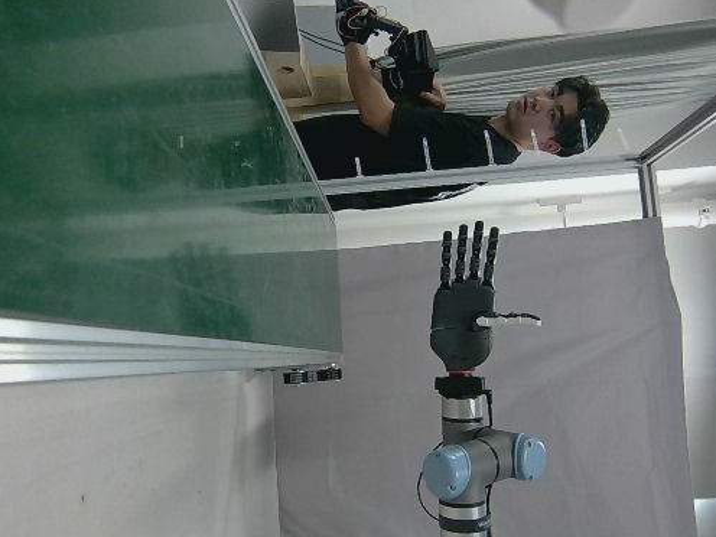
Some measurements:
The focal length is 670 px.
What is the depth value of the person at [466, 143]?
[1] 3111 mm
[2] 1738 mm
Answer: 2
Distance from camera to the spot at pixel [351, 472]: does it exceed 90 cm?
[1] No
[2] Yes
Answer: 2
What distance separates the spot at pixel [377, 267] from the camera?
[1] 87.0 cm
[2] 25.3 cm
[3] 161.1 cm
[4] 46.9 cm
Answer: 3
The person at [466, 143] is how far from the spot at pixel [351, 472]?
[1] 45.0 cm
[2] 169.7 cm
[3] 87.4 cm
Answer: 3
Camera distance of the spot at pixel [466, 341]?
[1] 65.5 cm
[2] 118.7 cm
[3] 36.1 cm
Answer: 2
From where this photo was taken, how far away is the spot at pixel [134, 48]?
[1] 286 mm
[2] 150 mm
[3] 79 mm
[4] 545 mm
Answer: 1
